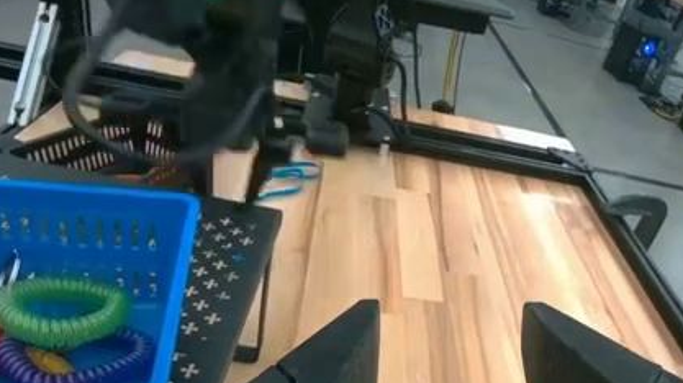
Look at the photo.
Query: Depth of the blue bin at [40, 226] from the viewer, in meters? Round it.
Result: 0.23 metres.
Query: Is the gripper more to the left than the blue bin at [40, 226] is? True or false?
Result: False.
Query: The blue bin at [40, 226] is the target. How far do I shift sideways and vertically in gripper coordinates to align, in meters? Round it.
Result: Left: 0.17 metres / down: 0.02 metres.
